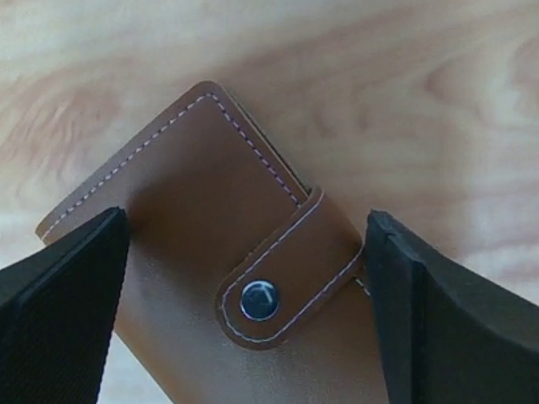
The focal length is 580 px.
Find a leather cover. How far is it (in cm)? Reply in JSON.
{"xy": [273, 384], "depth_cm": 14.9}
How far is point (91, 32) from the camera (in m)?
0.18
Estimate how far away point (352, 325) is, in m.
0.14
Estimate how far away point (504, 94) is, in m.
0.16
